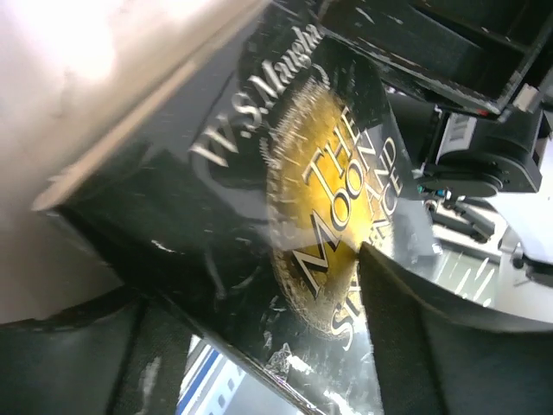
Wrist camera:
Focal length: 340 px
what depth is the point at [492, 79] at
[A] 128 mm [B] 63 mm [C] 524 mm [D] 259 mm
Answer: [A] 128 mm
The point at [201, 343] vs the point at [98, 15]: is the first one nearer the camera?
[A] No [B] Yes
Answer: [A] No
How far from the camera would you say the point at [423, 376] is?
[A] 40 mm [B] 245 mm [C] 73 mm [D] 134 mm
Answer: [C] 73 mm
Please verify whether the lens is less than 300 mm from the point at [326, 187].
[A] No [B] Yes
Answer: [B] Yes
